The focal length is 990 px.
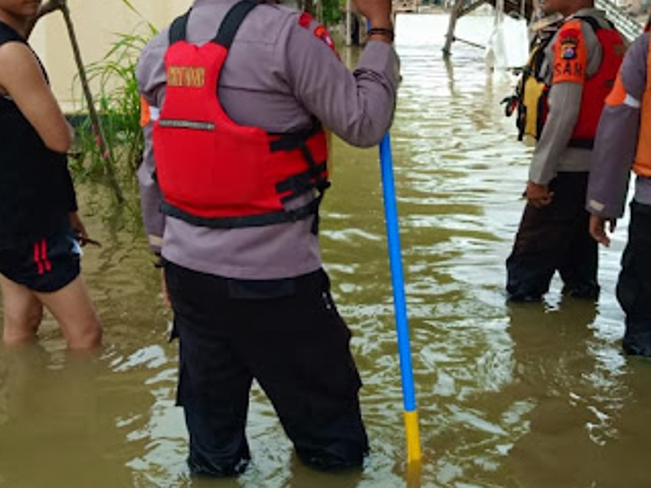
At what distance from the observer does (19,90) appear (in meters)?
3.73

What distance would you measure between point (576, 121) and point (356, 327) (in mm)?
1428

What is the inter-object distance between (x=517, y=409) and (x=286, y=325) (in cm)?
133

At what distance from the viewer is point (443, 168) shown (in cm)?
895

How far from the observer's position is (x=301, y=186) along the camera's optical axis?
110 inches

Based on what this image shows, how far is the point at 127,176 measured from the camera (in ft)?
25.5

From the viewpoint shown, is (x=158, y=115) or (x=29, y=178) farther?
(x=29, y=178)

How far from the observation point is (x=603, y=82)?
4.58 metres

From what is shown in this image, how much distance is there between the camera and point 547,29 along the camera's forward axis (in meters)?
4.89

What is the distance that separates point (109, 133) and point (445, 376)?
4206 millimetres

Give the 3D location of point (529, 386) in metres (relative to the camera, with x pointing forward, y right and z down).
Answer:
(4.04, 0.83, 0.58)

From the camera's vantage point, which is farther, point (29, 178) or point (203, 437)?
point (29, 178)

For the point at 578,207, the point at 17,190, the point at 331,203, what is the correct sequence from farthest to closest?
the point at 331,203
the point at 578,207
the point at 17,190

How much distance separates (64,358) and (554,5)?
2785mm

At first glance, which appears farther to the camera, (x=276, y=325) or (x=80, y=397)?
(x=80, y=397)

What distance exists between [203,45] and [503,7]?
20.6m

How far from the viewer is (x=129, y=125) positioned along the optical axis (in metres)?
7.55

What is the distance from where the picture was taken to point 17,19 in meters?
3.90

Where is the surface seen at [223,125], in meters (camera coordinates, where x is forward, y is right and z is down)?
(2.69, -0.28, -0.32)

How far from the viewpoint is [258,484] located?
3263 millimetres

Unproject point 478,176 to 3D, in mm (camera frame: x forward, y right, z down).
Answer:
(8541, 1337, -588)

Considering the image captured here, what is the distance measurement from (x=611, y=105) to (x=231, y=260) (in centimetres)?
200

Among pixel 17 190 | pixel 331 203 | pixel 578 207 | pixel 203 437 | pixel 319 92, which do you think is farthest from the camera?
pixel 331 203
